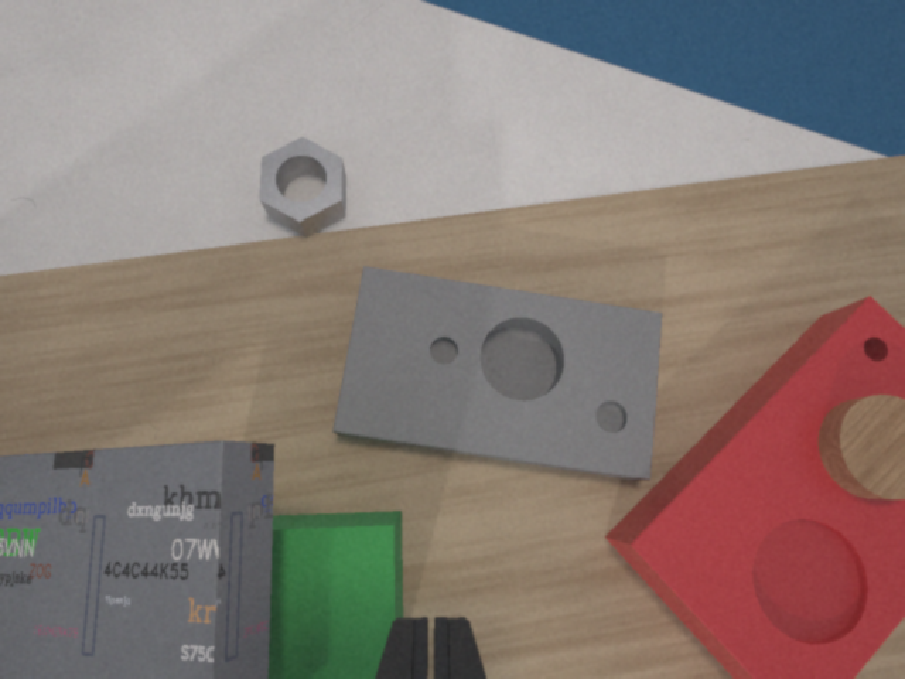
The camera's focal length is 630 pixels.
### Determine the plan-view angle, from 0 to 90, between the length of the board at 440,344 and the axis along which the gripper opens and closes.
8 degrees

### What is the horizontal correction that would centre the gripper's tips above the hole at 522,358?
3.1 inches

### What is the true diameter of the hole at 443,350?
0.4 inches

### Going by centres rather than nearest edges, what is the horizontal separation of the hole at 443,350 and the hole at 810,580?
5.8 inches

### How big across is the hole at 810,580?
1.6 inches

